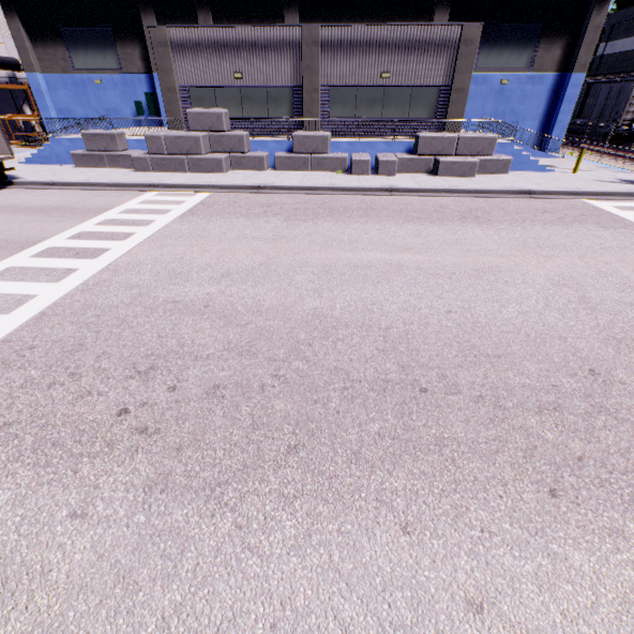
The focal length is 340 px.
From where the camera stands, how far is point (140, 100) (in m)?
27.5

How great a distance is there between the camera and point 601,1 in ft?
73.7

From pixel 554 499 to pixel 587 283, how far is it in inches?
252

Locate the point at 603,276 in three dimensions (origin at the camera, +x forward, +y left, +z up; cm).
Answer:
(828, -688, 95)

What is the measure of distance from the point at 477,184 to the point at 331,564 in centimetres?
1721

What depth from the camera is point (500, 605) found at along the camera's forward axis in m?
2.79

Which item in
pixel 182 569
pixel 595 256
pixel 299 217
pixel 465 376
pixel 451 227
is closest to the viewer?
pixel 182 569

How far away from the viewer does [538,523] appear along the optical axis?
3.37 metres

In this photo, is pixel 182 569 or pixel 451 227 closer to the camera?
pixel 182 569

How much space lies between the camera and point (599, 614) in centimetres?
275

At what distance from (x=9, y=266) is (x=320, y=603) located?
411 inches

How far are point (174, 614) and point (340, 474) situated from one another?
1.90 meters

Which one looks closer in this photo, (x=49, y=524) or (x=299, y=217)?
(x=49, y=524)

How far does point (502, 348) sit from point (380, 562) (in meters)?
4.15

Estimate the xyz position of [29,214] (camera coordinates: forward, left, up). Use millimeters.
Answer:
(12628, 10517, 3716)

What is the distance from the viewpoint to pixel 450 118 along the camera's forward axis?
19.4m

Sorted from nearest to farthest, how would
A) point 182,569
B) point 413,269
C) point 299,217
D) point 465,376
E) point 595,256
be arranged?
point 182,569, point 465,376, point 413,269, point 595,256, point 299,217

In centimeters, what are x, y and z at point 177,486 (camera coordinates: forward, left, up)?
(367, 152, -186)

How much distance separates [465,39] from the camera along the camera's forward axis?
1765 cm

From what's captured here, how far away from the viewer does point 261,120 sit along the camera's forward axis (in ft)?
66.6

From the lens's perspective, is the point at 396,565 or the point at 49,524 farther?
the point at 49,524

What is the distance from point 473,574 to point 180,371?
4.45m

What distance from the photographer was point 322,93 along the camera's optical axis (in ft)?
63.7
